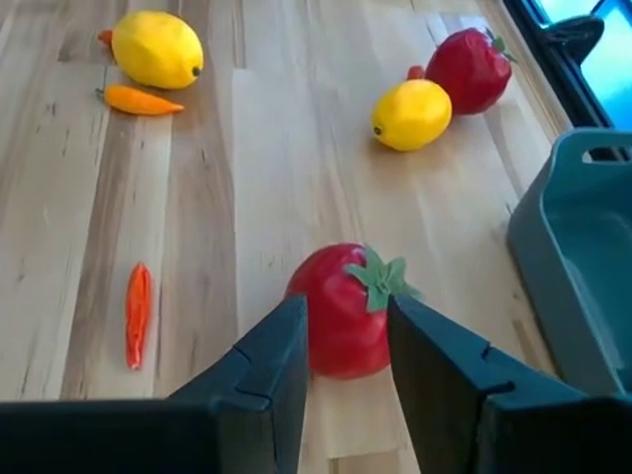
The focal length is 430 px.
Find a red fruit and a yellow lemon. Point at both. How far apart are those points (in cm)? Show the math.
Red fruit: pixel (469, 67), depth: about 32.7 cm
Yellow lemon: pixel (414, 109), depth: about 30.7 cm
Gap across the image: about 6.1 cm
Depth gap = 32.7 - 30.7 = 2.0 cm
Total distance = sqrt(gap across the image^2 + depth gap^2) = sqrt(6.1^2 + 2.0^2) = 6.4 cm
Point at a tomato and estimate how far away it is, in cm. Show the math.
Position in the image: (342, 277)
Edges: (336, 244), (378, 370)
Apparent size = sqrt((378 - 336)^2 + (370 - 244)^2) = 133 px
Real size: about 6.5 cm
Depth = focal length * real size / apparent size = 430 * 6.5 / 133 = 21.0 cm
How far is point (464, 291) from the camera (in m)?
0.287
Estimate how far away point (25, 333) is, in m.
0.221
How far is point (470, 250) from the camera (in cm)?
30.6
